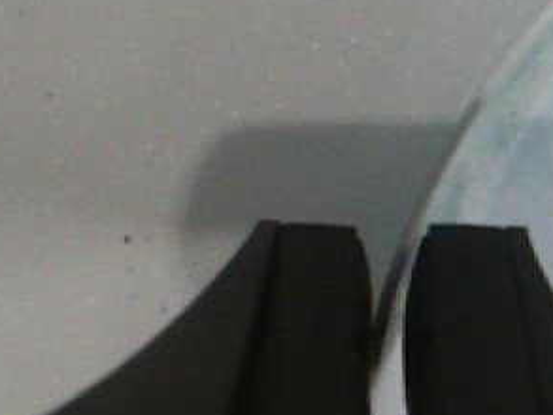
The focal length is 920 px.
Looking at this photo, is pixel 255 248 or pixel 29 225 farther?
pixel 29 225

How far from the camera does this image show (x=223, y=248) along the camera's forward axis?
0.141 m

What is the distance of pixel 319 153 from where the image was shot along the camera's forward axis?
13.4 centimetres

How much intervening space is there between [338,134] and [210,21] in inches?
0.95

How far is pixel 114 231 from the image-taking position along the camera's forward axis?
14.0 cm

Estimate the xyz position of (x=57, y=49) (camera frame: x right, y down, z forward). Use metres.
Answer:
(-0.029, -0.021, 0.128)

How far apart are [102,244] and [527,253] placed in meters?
0.063

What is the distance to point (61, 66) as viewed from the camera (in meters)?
0.129

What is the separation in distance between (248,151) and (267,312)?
41mm

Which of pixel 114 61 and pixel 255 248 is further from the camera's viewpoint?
pixel 114 61

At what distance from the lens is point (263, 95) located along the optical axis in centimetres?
13.0

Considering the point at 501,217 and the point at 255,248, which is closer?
the point at 255,248

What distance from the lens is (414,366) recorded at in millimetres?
95

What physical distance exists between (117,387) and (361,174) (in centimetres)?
5.9

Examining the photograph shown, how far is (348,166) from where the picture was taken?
0.134 m

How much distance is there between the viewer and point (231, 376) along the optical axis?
83mm

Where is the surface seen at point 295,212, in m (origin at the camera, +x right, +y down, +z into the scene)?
(0.003, 0.001, 0.138)

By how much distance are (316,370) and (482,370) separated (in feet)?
0.050

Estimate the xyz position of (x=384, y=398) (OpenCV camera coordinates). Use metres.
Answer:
(0.016, 0.028, 0.139)

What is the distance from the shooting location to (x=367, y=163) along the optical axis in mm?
134
